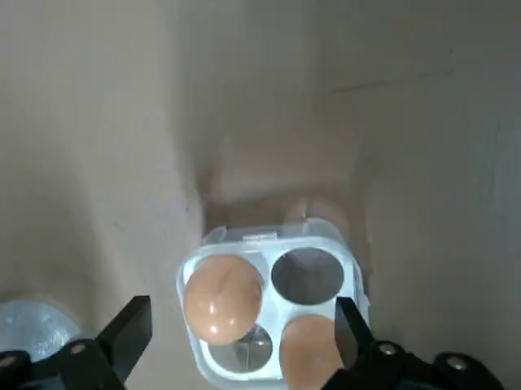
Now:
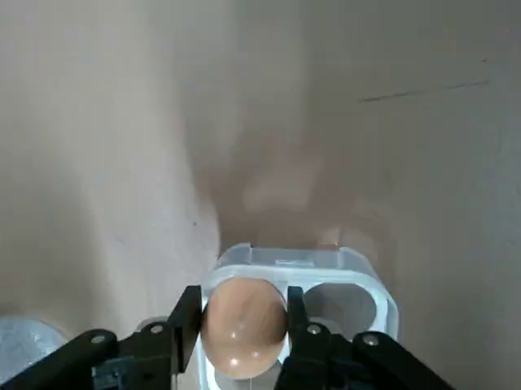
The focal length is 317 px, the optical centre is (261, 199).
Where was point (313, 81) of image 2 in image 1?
[290, 72]
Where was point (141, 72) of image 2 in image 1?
[129, 68]
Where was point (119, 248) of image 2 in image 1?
[116, 233]
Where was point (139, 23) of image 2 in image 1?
[126, 22]
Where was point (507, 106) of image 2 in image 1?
[470, 91]
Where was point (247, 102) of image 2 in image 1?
[229, 94]
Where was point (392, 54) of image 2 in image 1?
[363, 45]
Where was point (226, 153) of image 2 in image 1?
[212, 142]
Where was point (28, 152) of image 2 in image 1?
[27, 146]
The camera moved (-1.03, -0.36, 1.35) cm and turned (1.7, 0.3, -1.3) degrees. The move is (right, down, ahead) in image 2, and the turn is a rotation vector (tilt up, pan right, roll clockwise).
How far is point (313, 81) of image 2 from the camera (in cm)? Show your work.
In image 1: (290, 72)
Lens distortion: small
With the camera's turn undone = (290, 72) rotated by (-1.7, -0.3, 1.3) degrees = (291, 84)
Parallax in x = 291 - 313 = -22 px
Pixels from centre = 291 - 261 = 30 px
Depth = (focal length · move right - pixels from centre · move ahead) / parallax = (317 · (-1.03) - 30 · 1.35) / (-22) = (-326.51 - 40.5) / (-22) = -367.01 / (-22) = 16.7 cm
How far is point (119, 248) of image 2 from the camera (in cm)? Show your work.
In image 1: (116, 233)
Lens distortion: small
With the camera's turn undone = (116, 233) rotated by (-1.7, -0.3, 1.3) degrees = (113, 239)
Parallax in y = 239 - 248 = -9 px, too small to triangulate
Estimated depth ≈ 20.2 cm
